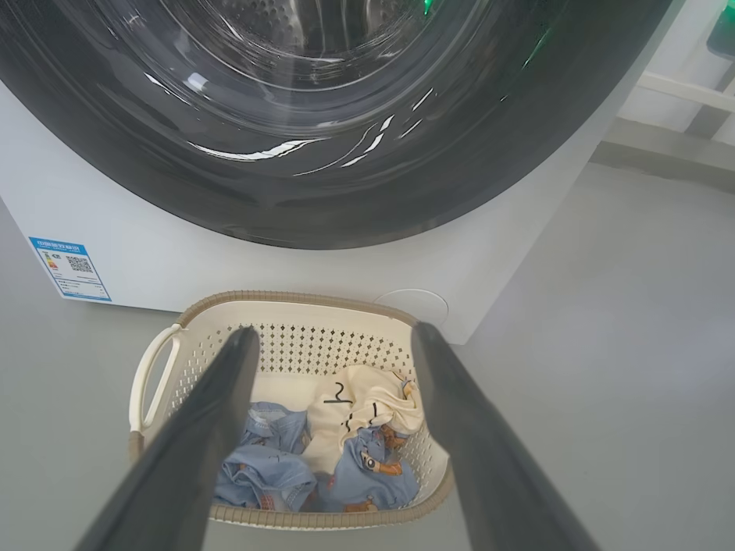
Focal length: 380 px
> The point at column 483, row 87: more than 5 inches from the lens or not?
Yes
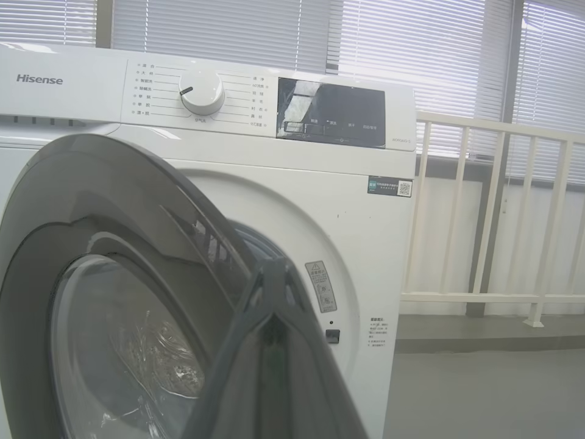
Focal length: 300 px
> The point at column 347, row 225: more than 7 inches from the lens or not?
Yes
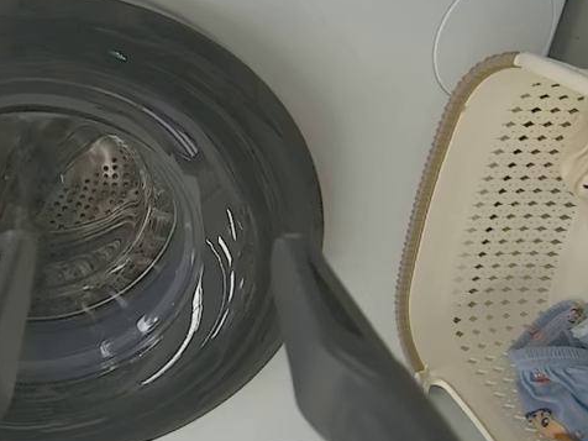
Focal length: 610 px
> The point at column 117, row 418: more than 9 inches from the lens or not?
Yes
